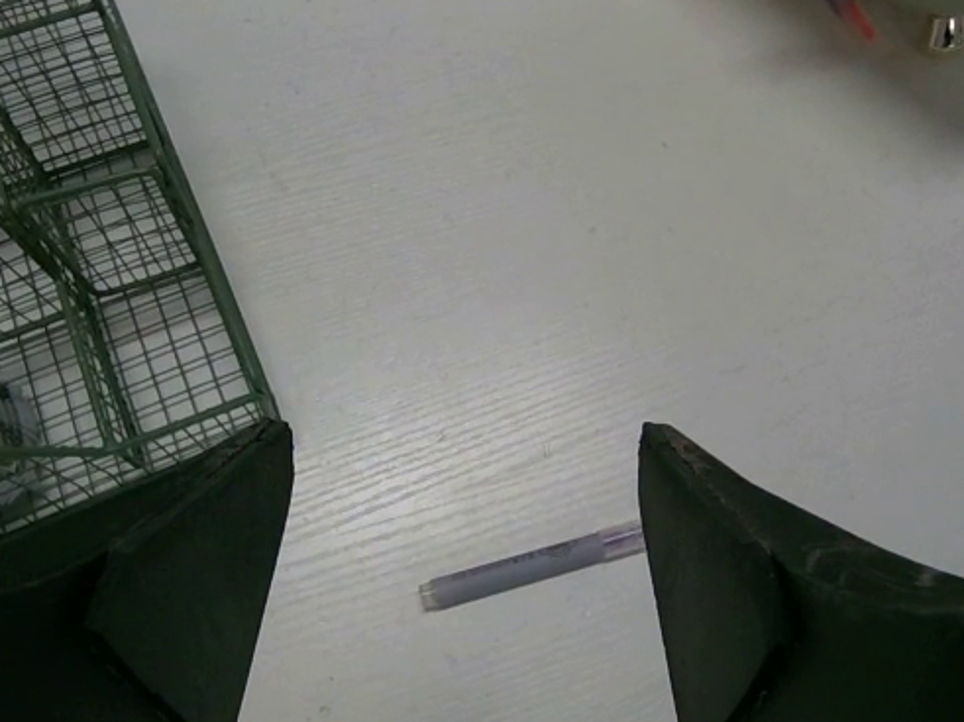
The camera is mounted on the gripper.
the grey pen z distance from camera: 32.9 cm
